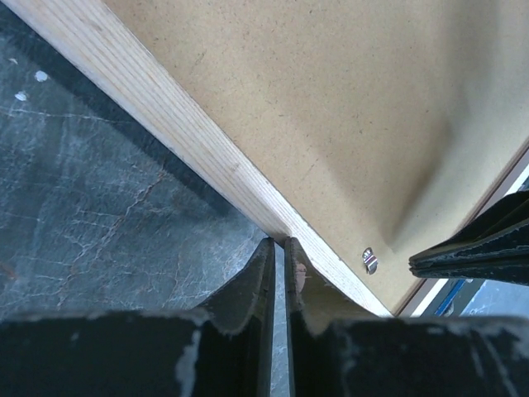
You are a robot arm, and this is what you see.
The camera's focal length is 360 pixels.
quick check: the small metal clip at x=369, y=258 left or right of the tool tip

right

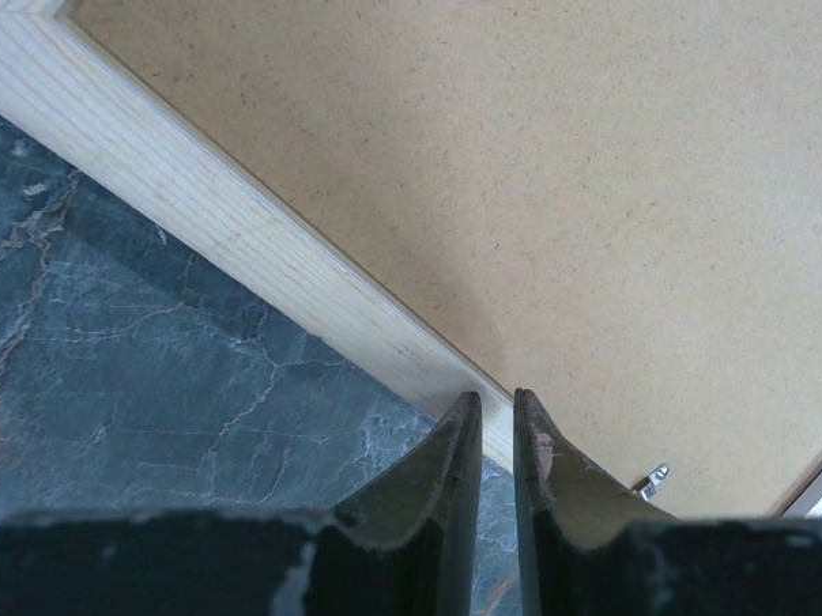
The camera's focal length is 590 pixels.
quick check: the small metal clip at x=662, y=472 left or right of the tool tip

right

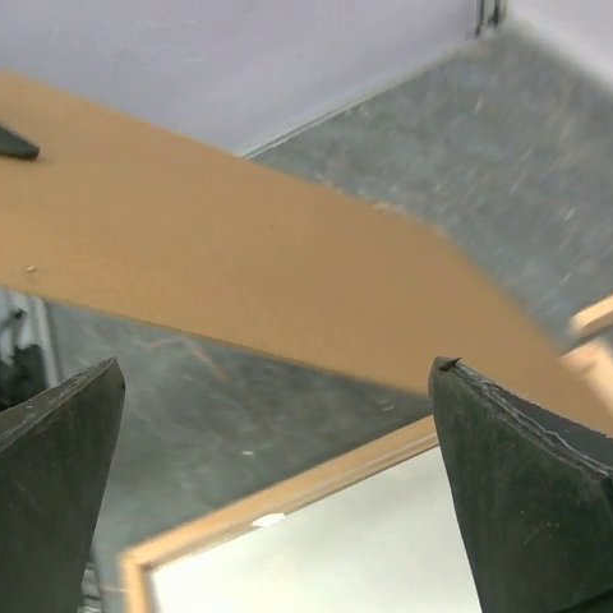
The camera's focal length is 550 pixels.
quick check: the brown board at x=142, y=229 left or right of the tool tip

left

